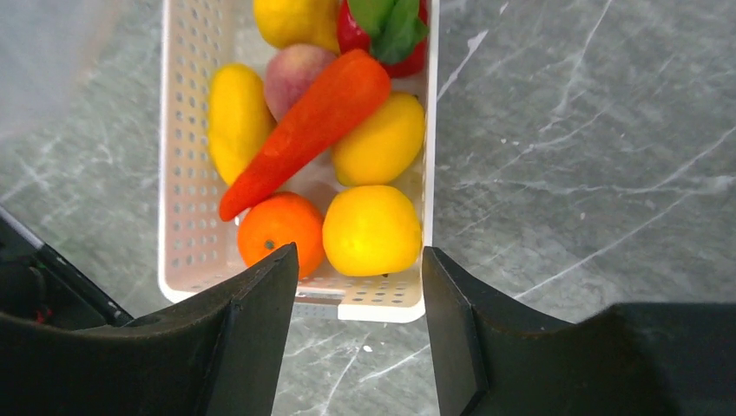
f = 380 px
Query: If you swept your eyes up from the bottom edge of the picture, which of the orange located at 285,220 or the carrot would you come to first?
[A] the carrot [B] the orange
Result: B
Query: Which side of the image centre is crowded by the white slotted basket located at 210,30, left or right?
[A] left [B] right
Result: A
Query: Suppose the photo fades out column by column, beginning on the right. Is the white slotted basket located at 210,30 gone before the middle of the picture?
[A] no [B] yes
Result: A
